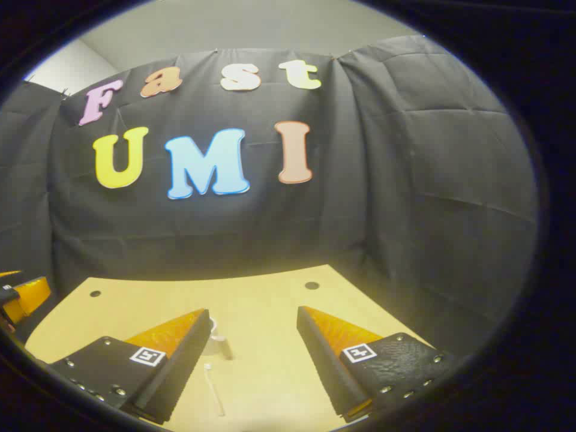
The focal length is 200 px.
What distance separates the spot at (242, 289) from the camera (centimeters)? roughly 62.7 cm
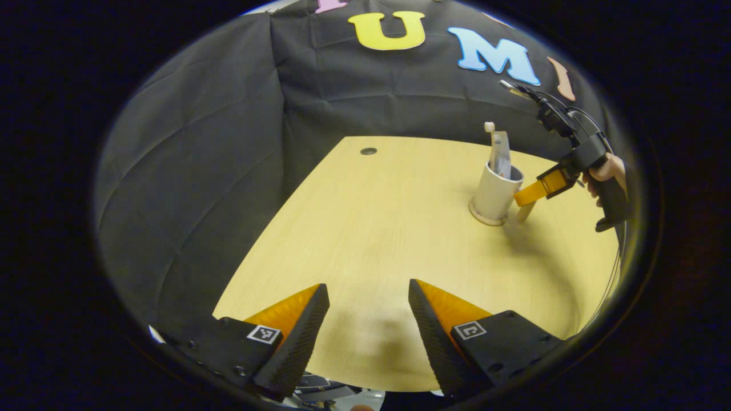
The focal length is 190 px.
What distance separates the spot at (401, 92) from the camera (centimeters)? roughly 63.5 cm
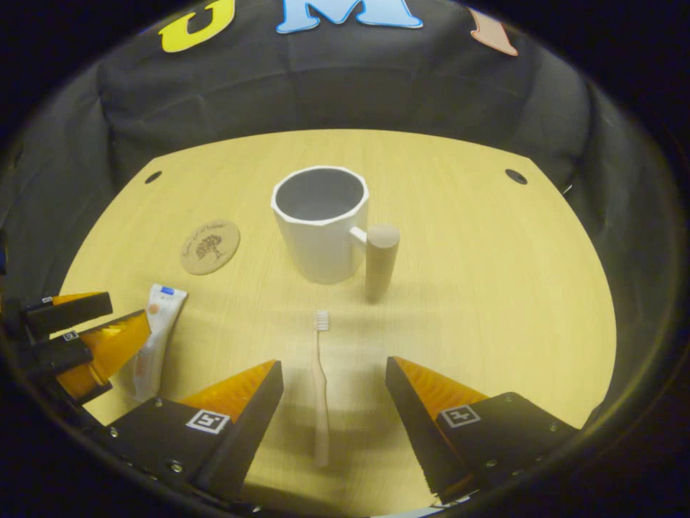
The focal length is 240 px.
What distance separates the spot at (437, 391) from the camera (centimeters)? roughly 9.4 cm
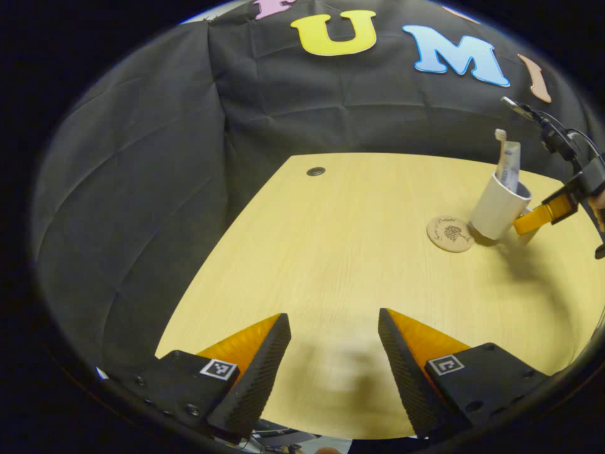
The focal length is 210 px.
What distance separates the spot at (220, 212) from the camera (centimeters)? roughly 91.7 cm
